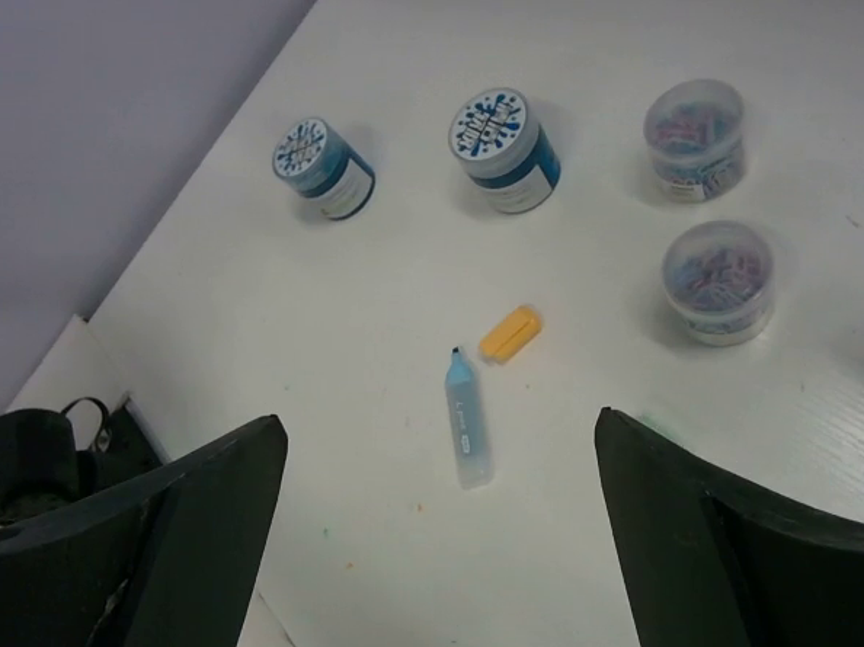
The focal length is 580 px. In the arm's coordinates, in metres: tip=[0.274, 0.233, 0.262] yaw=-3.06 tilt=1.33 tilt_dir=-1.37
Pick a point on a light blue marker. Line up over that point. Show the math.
Light blue marker: pixel (474, 465)
Going straight down, the gripper lands at: (627, 527)
Offset right in the picture ≈ -0.095 m
Offset up in the picture ≈ 0.047 m
Picture right, in the arm's axes = (cos(yaw), sin(yaw)) = (cos(-3.06), sin(-3.06)) = (-0.997, -0.082)
Picture up, in the arm's axes = (-sin(yaw), cos(yaw)) = (0.082, -0.997)
Move = offset right * picture right + offset up * picture up = -0.095 * (-0.997, -0.082) + 0.047 * (0.082, -0.997) = (0.099, -0.039) m
New position = tip + move = (0.274, 0.233) + (0.099, -0.039) = (0.373, 0.194) m
Distance to move = sqrt(0.099^2 + (-0.039)^2) = 0.106 m
Lined up before moving (within 0.02 m)? 0.106 >= 0.02, so no
